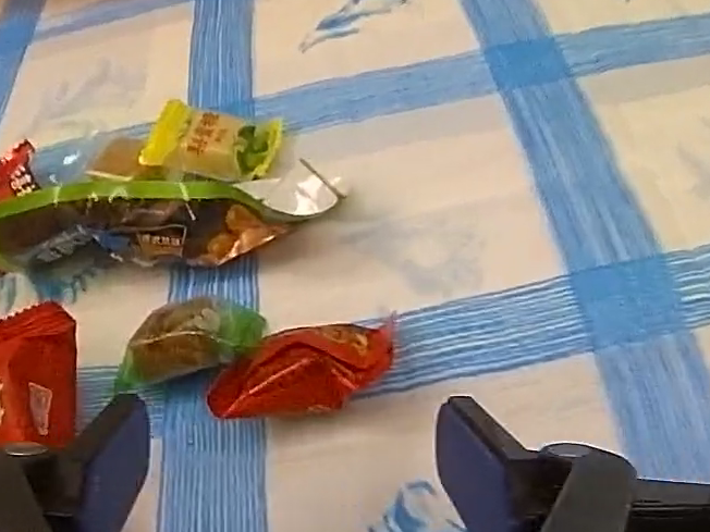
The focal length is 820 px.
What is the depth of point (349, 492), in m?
0.191
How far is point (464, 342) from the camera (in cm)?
21.4
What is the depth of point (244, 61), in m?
0.328
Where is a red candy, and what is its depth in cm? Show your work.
Pixel: (302, 366)
Opposite edges: (213, 380), (393, 362)
Size in pixels = sqrt((393 - 213)**2 + (380 - 362)**2) = 181 px
Physical size ~ 4.5 cm
Distance = focal length * physical size / size in pixels = 820 * 4.5 / 181 = 20.4 cm
